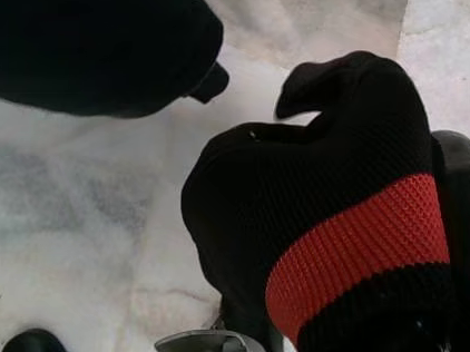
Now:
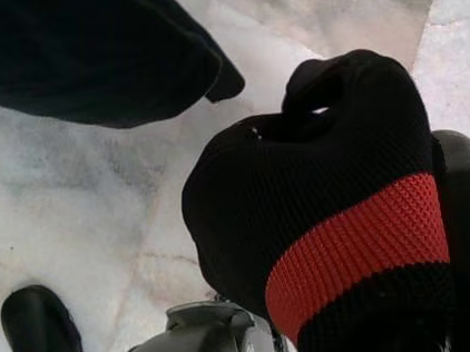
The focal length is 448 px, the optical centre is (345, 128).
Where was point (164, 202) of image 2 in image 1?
[152, 236]
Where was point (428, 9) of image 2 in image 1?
[401, 19]
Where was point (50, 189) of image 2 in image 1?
[35, 234]
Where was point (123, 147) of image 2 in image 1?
[106, 184]
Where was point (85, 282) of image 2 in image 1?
[77, 325]
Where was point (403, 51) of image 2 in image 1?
hidden
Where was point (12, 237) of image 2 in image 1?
out of view
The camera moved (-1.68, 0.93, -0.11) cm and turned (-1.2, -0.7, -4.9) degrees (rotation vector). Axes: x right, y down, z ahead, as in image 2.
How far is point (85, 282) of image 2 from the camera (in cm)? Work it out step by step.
Match in image 1: (77, 325)
Lens distortion: small
Without the rotation = (77, 325) rotated by (1.2, 0.7, 4.9) degrees = (71, 290)
Parallax in x = 71 - 85 = -14 px
Pixels from centre = 71 - 345 = -274 px
Depth = (focal length * move right - pixels from centre * move ahead) / parallax = (448 * (-1.68) - (-274) * (-0.11)) / (-14) = (-752.64 - 30.14) / (-14) = -782.78 / (-14) = 55.9 cm
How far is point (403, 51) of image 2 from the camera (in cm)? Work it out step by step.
Match in image 1: hidden, so can't triangulate
Estimated depth: about 64.3 cm
